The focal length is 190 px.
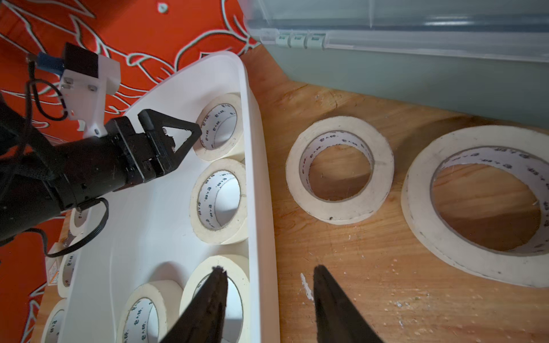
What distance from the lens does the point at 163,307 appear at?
26.3 cm

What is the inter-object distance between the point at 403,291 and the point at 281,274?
12.8 cm

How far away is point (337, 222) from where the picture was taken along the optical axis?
0.692 ft

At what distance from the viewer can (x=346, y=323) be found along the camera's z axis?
6.1 centimetres

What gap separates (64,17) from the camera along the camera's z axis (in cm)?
35.2

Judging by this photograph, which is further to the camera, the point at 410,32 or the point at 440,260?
the point at 440,260

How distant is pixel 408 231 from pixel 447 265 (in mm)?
38

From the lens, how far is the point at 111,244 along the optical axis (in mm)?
350

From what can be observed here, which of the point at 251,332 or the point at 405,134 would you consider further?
the point at 405,134

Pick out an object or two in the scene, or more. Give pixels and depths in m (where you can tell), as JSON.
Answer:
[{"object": "blue plug", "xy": [47, 63]}, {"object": "white screwed bracket", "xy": [89, 80], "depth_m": 0.226}]

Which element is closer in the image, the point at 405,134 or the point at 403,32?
the point at 403,32

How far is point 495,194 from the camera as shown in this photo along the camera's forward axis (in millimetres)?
179

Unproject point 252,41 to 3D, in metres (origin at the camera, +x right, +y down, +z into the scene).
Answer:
(-0.034, -0.254, 0.415)

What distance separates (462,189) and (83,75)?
42.4 centimetres

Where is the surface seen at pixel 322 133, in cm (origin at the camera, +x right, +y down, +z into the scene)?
(6.7, -3.9, 23.8)

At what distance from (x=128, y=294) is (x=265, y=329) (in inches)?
12.75

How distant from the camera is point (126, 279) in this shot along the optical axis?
351 mm

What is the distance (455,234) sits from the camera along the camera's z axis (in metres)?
0.157
